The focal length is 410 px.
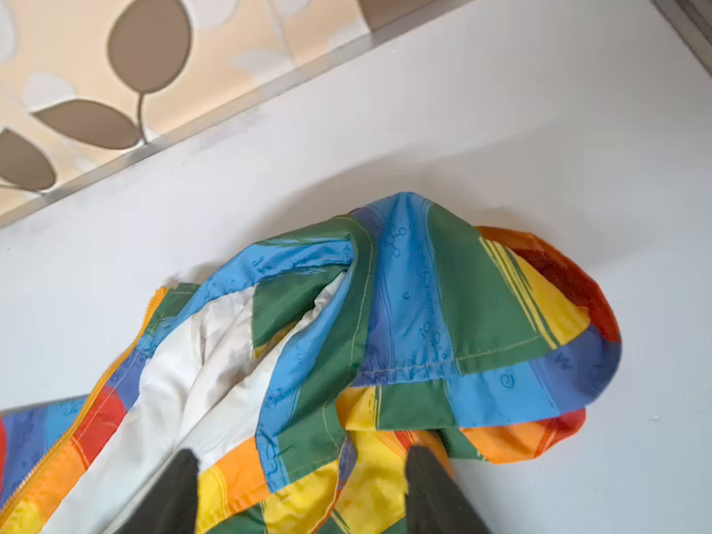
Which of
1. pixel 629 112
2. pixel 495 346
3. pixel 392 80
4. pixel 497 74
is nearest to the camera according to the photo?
pixel 495 346

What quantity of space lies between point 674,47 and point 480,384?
0.276 m

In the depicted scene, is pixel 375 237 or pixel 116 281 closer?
pixel 375 237

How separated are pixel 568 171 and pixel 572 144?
20mm

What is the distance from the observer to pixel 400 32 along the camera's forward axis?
14.96 inches

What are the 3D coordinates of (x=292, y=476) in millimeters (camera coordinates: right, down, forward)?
(-38, 113, 246)

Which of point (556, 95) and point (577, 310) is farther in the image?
point (556, 95)

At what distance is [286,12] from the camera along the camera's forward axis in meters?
0.367

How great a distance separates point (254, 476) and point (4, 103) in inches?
15.62

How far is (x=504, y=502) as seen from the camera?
267 millimetres

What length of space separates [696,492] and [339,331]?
19.9 centimetres

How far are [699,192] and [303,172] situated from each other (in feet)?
0.896

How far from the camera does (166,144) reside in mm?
435

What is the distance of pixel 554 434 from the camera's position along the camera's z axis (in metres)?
0.249

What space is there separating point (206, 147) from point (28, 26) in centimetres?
17.3

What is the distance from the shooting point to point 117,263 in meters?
0.391

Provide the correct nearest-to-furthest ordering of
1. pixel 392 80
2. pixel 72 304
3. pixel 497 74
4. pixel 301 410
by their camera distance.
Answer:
pixel 301 410 < pixel 497 74 < pixel 392 80 < pixel 72 304

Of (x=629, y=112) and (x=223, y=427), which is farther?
(x=629, y=112)

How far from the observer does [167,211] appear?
0.391m

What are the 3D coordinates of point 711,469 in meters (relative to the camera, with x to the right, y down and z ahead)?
(0.182, 0.098, 0.250)

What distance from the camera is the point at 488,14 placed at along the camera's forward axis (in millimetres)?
361

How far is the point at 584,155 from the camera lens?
309 millimetres

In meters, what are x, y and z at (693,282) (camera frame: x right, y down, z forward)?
(0.196, 0.007, 0.274)
